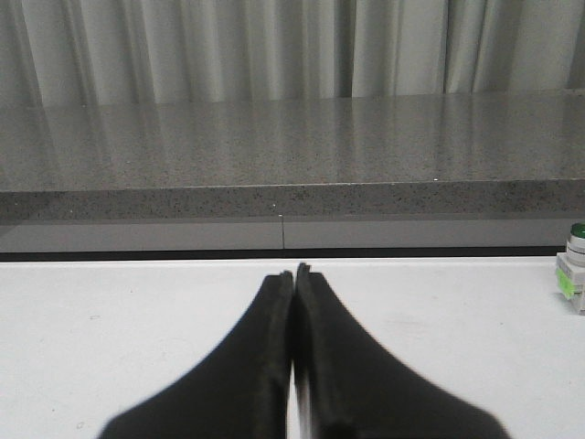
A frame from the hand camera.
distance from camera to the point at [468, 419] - 6.0 centimetres
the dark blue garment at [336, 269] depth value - not in the image
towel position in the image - no towel visible
